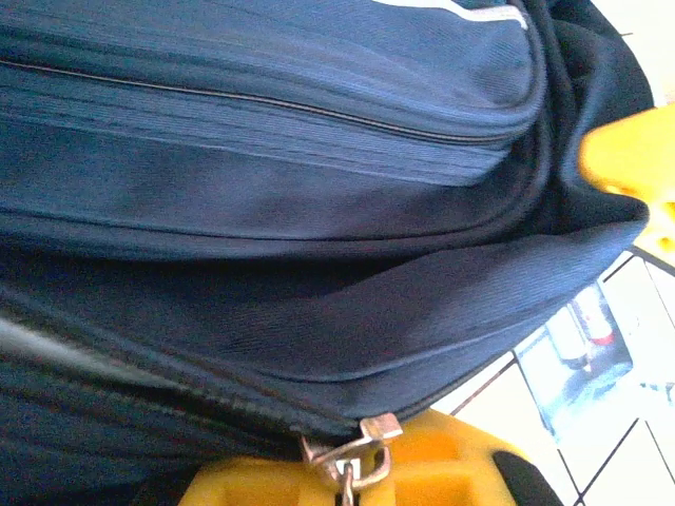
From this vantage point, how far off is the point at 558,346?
28.6 centimetres
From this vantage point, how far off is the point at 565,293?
10.9 centimetres
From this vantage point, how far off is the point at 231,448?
6.5 centimetres
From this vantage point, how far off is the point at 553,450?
26.4 centimetres
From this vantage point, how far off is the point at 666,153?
11.4 centimetres
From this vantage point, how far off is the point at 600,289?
31.2 centimetres
